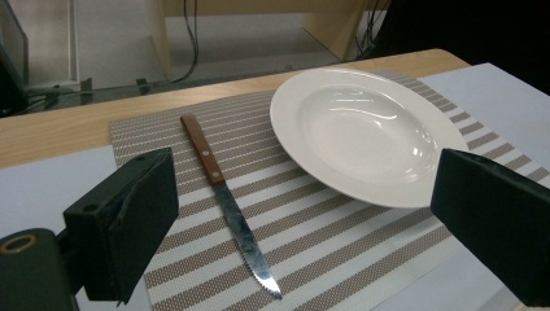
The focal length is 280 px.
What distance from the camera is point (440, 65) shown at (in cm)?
55.2

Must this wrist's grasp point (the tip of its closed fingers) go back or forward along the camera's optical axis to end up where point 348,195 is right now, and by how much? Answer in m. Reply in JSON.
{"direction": "forward", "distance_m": 0.118}

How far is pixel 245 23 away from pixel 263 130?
206.2 cm

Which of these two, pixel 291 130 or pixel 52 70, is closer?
pixel 291 130

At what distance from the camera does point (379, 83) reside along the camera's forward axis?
1.198 feet

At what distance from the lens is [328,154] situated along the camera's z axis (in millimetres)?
299

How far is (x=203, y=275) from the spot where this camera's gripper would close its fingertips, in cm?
13.6

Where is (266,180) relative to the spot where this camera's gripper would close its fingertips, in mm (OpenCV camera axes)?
(-18, 17, 159)

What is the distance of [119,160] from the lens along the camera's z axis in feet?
0.868

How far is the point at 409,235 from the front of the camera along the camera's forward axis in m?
0.253

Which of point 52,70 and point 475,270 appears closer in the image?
point 475,270

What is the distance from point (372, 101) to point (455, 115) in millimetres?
143

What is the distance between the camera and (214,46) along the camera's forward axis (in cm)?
183.7

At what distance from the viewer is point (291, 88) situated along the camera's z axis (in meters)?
0.328

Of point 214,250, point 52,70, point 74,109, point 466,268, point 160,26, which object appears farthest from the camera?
point 52,70

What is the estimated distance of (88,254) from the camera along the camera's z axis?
61 millimetres

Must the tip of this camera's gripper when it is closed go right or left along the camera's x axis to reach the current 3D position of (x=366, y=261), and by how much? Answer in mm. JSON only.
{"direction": "right", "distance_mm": 65}

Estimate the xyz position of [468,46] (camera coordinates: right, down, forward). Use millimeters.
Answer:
(710, -403, 1023)

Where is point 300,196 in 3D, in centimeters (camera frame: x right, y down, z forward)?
(2.4, 3.8, 26.5)

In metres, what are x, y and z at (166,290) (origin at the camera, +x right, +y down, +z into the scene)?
(-0.075, 0.094, 0.194)

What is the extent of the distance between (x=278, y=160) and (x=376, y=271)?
0.449ft

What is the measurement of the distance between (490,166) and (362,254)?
6.92 inches

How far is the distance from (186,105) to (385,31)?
138.5 cm

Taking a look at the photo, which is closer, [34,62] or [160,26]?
[160,26]

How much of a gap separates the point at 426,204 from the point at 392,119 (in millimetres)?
139

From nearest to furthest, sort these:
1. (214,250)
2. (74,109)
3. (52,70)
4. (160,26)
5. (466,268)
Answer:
(214,250) < (466,268) < (74,109) < (160,26) < (52,70)

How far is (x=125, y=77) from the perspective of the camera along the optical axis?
5.020 feet
